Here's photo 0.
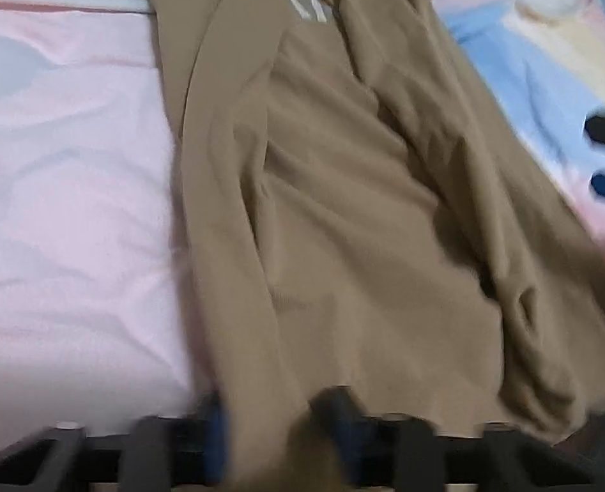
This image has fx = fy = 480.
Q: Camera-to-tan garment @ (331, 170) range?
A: About 8.7 in.
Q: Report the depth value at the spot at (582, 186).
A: About 13.3 in.
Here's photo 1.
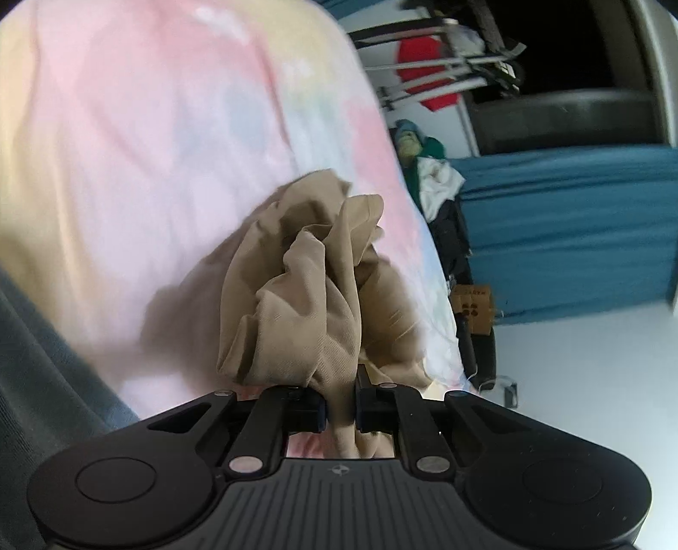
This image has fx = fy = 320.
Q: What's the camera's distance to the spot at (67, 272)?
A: About 5.4 in.
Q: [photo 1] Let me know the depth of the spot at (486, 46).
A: About 65.2 in.
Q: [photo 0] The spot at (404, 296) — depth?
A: About 7.8 in.
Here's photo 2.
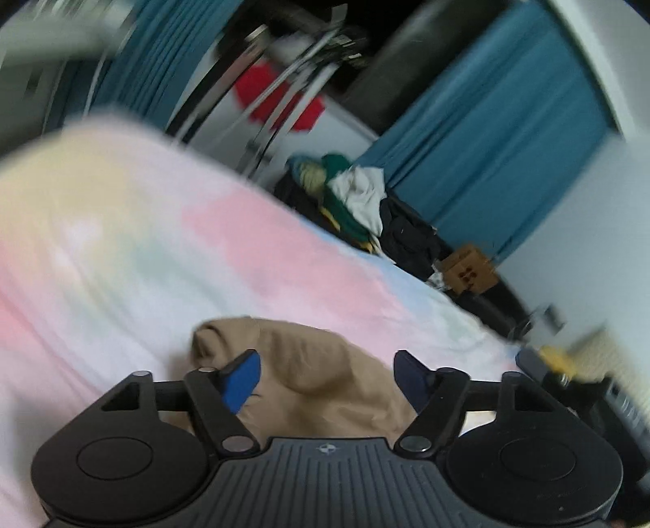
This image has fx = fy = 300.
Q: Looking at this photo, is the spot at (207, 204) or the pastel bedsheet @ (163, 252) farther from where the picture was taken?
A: The spot at (207, 204).
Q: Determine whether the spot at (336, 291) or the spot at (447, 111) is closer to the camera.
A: The spot at (336, 291).
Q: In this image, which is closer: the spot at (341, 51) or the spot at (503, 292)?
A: The spot at (341, 51).
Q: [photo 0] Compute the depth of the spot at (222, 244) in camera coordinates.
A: About 6.8 in.
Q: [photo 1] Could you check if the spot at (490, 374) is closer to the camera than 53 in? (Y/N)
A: N.
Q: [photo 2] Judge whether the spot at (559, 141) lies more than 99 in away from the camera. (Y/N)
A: N.
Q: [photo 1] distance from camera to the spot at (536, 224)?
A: About 68.5 in.
